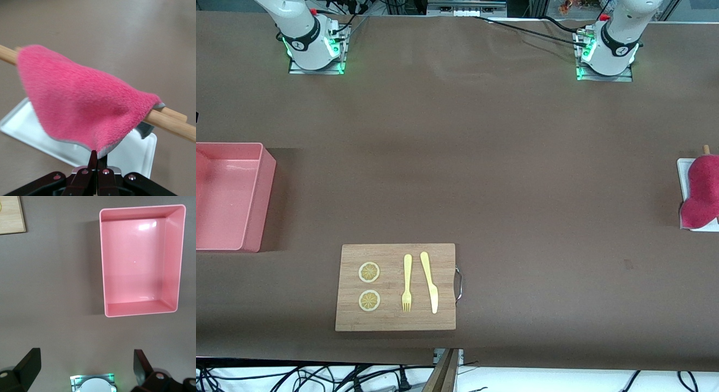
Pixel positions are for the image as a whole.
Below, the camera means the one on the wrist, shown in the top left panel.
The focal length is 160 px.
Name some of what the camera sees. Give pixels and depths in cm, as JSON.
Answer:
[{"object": "cloth", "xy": [83, 102], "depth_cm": 13.9}]

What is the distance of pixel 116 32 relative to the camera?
53.3 cm

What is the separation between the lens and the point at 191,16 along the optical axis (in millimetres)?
808

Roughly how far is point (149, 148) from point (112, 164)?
0.069 m

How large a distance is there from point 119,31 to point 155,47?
135mm

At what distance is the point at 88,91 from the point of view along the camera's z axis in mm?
136

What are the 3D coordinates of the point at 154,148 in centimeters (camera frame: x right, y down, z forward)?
(9.5, 8.5, 25.8)

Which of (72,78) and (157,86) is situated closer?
(72,78)

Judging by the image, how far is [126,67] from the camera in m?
0.407

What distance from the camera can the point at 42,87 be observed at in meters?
0.147

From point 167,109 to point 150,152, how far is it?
0.101 m

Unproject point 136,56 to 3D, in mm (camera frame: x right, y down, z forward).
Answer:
(111, -121, 453)

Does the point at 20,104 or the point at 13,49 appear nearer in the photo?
the point at 20,104

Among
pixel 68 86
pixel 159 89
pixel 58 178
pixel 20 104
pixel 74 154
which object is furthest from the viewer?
pixel 159 89

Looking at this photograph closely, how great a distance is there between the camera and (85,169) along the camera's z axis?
0.120m

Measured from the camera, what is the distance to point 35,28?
46.5 cm

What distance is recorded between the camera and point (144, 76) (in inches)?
15.49

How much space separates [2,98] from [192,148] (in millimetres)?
352
